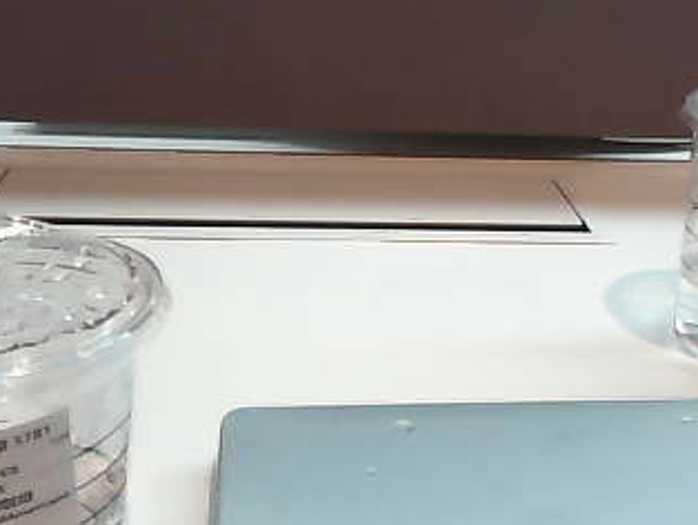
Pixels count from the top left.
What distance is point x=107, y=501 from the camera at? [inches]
about 12.6 inches
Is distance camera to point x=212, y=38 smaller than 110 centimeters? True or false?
true
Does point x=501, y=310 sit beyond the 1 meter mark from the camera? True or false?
false
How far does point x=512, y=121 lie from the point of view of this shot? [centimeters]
about 74.9 centimeters
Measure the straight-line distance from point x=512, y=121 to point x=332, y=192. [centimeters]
about 16.0 centimeters
